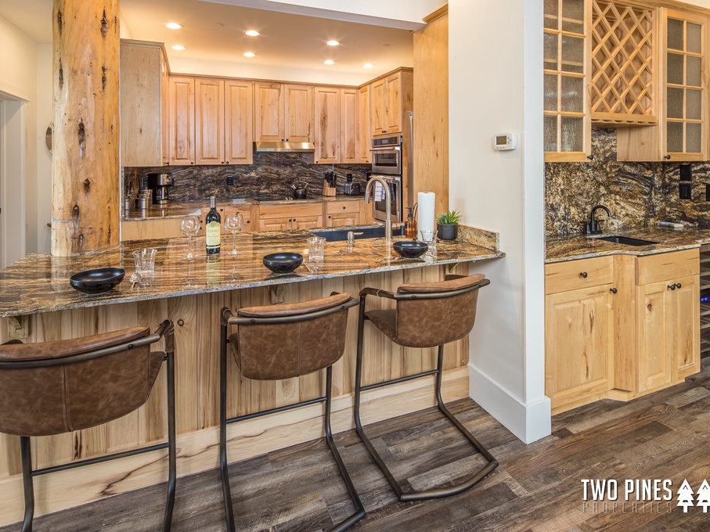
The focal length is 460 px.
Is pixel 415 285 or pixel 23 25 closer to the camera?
pixel 415 285

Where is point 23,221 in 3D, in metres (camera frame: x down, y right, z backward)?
(-0.46, -3.37, -4.71)

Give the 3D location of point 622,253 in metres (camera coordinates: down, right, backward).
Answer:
(-0.07, 1.55, -2.69)

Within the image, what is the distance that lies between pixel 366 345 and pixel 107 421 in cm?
136

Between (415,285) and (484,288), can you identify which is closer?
(415,285)

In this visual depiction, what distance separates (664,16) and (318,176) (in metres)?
4.26

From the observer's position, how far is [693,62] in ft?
10.8

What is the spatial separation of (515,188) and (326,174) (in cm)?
441

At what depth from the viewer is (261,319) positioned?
1.73m

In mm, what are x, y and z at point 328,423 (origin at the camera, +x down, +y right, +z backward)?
(809, -137, -2379)

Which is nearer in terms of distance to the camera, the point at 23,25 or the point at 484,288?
the point at 484,288

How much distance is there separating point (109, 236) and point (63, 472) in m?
1.25

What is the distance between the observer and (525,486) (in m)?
2.05

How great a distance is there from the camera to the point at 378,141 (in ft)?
18.4

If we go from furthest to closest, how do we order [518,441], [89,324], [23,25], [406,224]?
[23,25] → [406,224] → [518,441] → [89,324]

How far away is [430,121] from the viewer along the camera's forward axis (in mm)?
3627

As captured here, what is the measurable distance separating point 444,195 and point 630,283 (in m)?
1.46

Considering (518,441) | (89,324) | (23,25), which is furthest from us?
(23,25)

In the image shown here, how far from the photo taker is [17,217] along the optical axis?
469 cm

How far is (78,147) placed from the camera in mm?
2399

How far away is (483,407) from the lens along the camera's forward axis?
2.73 metres

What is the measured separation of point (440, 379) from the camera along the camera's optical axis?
259 cm

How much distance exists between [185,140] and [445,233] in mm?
3862
